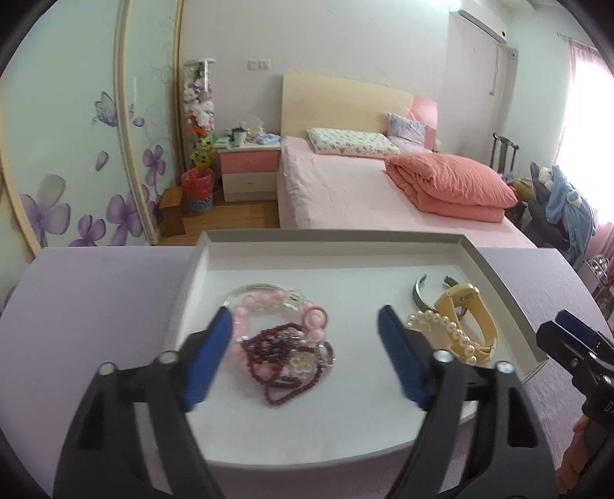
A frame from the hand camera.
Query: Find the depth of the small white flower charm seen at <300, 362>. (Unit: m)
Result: 0.153 metres
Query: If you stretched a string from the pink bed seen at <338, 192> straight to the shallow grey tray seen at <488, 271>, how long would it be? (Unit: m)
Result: 0.928 metres
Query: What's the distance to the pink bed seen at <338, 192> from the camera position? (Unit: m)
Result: 1.097 metres
